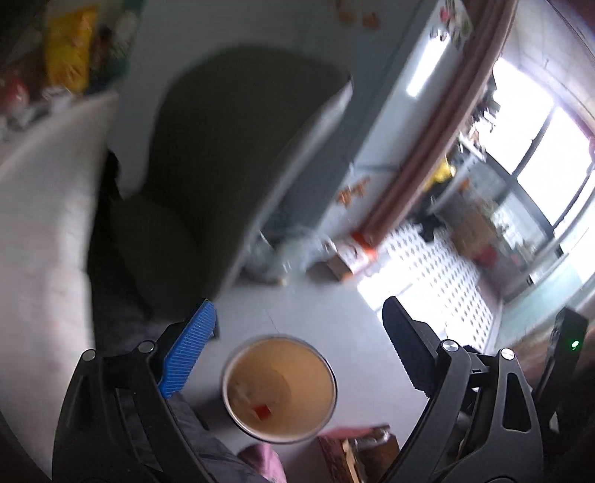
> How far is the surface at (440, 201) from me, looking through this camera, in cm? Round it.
195 centimeters
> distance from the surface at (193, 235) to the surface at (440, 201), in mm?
2248 millimeters
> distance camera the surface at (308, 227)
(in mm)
1016 millimeters
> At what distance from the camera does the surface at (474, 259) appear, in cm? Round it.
200 centimeters
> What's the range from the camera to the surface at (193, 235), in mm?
499 millimeters
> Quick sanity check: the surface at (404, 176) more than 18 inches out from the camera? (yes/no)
yes
